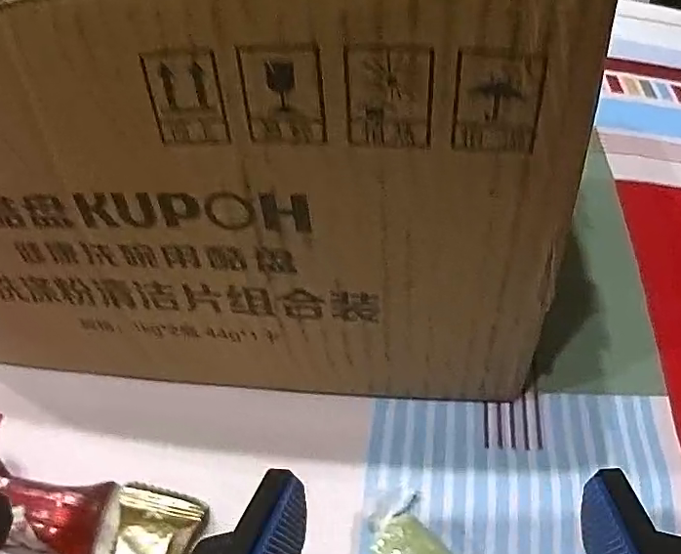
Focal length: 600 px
Question: Need depth of pixel x=21, y=410 from the camera. In inches, please. No need to be exact.
Answer: Approx. 8 inches.

Question: Estimate the distance that separates pixel x=21, y=410 and pixel x=97, y=219. In inches, please. No need to be exact.
Answer: Approx. 4 inches.

Question: depth of pixel x=409, y=207
In inches, please. No need to be exact.
Answer: Approx. 5 inches.

Question: Is pixel x=97, y=219 more than 3 inches from where the picture was taken?
Answer: Yep.

Question: Guess how far pixel x=547, y=413 is from the lens. In inches, please. No need to be exact.
Answer: Approx. 8 inches.

Question: Work out how far pixel x=499, y=63 is from the camera's viewpoint. In inches, please. No need to be exact.
Answer: Approx. 4 inches.

Question: What's the distance from my viewpoint to pixel x=671, y=1 (inches)? No need to be exact.
Answer: Approx. 94 inches.

